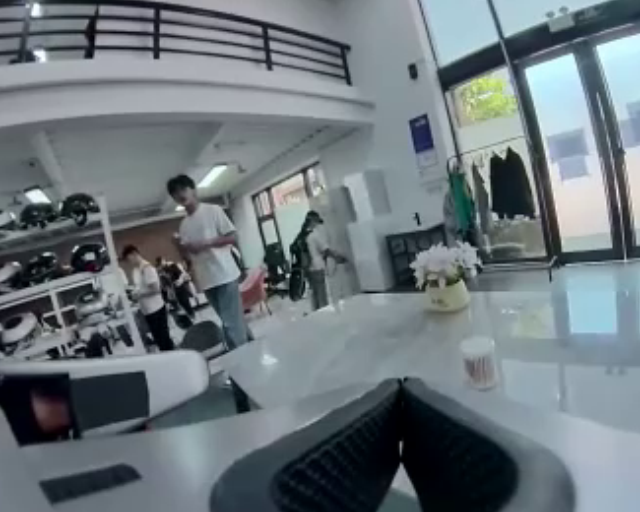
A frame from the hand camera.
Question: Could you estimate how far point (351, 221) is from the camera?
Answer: 421.9 centimetres

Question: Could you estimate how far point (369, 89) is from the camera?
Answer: 375.8 centimetres

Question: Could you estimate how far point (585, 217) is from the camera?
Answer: 225.1 centimetres

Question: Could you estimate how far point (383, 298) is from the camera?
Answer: 109.7 centimetres

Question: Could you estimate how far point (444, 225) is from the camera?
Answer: 326.3 centimetres

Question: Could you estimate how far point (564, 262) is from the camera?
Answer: 253.6 centimetres

